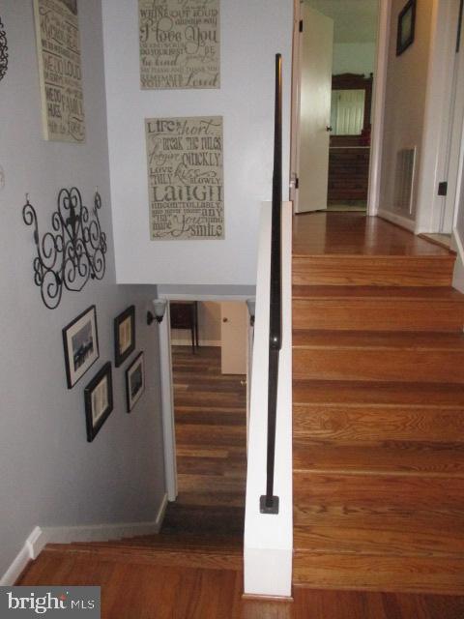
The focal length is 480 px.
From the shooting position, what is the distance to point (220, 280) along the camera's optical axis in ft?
10.6

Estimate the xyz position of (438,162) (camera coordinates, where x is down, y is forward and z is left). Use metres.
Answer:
(-0.93, 3.02, -1.31)

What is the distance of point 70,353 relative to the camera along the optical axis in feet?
7.67

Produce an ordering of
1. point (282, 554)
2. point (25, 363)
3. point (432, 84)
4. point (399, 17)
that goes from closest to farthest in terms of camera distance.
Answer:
point (282, 554) < point (25, 363) < point (432, 84) < point (399, 17)

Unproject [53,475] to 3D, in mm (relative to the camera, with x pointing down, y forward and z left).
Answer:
(752, 2162, 809)

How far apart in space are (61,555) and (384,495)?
124cm

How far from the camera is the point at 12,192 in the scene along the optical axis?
1809 mm

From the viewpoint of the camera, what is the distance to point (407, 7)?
3.56 meters

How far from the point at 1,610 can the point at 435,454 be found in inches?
60.7

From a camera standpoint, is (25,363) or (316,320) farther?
(316,320)

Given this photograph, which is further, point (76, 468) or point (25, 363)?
point (76, 468)

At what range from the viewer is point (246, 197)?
3.11m

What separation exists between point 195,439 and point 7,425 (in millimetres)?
4581

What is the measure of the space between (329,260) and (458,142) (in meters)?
1.21

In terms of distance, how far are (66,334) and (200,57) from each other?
1855 millimetres

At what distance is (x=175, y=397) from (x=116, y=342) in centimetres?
433

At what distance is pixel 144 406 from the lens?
156 inches

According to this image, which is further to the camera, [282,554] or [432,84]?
[432,84]

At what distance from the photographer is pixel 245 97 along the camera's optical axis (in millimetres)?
2938

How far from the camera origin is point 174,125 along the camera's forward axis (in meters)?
2.98

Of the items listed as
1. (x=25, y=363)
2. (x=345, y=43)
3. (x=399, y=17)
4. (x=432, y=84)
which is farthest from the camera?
(x=345, y=43)

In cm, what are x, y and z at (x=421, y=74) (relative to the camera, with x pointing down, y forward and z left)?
(-157, 320, -128)

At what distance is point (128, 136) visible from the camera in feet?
9.81
